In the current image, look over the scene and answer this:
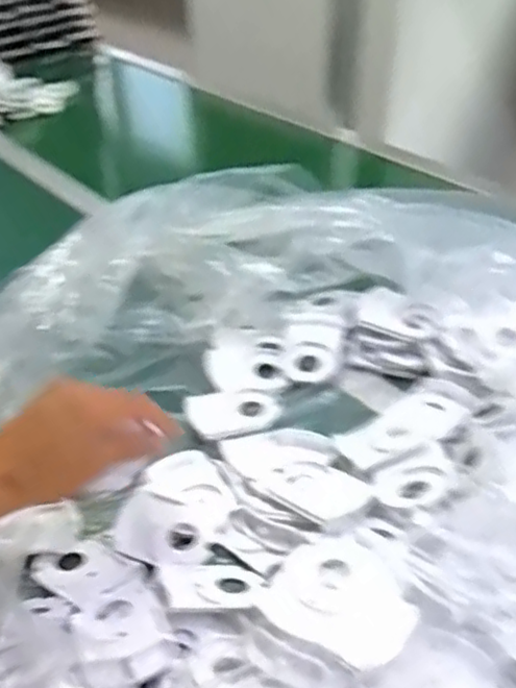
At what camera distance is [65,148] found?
5.120 ft

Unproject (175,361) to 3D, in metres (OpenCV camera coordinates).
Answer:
(-0.087, 0.025, 0.733)

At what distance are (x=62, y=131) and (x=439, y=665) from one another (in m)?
1.37

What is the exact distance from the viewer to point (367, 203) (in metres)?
0.74

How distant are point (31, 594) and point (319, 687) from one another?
0.759 feet

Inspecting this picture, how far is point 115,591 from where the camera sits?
0.45 meters

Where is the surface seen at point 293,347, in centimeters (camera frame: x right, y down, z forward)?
(3.4, 1.2, 71.4)

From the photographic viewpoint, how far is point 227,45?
1.94 m

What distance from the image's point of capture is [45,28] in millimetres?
1889

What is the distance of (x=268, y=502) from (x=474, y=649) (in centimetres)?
20.0

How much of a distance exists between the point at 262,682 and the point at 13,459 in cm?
21.0

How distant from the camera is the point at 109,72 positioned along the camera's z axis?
1.99 metres

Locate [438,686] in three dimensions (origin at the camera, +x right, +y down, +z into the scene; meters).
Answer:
(0.108, 0.203, 0.377)

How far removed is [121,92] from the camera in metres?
2.04

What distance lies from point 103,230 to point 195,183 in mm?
109

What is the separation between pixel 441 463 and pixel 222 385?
0.748 ft

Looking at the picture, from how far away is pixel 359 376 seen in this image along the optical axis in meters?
0.69

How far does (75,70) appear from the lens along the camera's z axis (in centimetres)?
194.8
